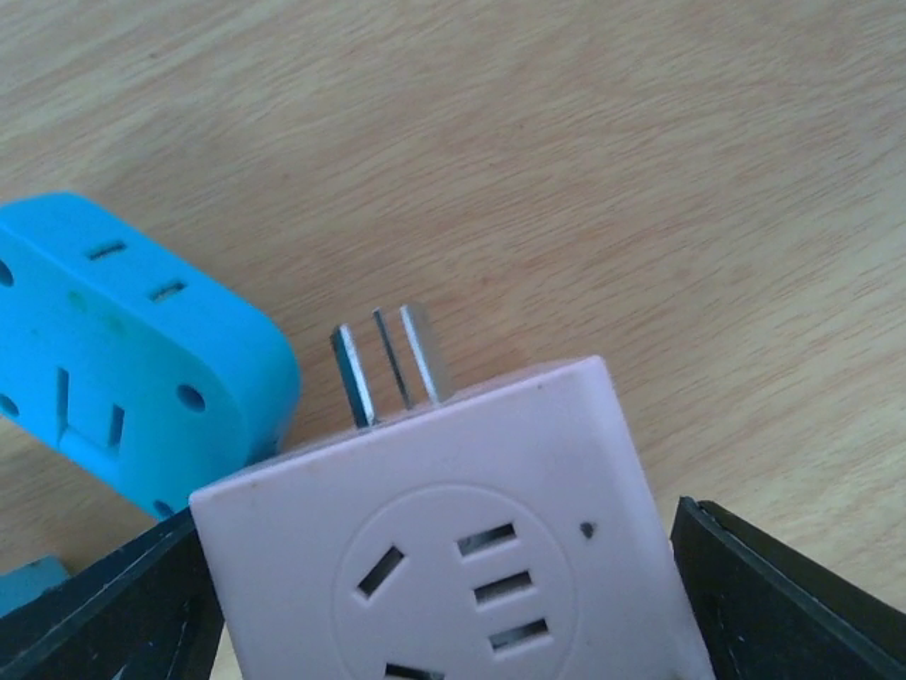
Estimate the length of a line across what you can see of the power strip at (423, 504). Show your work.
Real size: about 6.1 cm
Opposite edges: (191, 504), (654, 504)
Size in pixels = 654 - 191 = 463 px
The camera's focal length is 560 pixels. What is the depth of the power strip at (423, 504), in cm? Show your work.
Distance from the camera = focal length * real size / size in pixels = 560 * 6.1 / 463 = 7.4 cm
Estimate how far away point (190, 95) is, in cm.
13.6
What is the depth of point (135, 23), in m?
0.137
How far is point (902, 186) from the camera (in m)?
0.135
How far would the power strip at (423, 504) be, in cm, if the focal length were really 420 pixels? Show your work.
Distance from the camera = focal length * real size / size in pixels = 420 * 6.1 / 463 = 5.5 cm
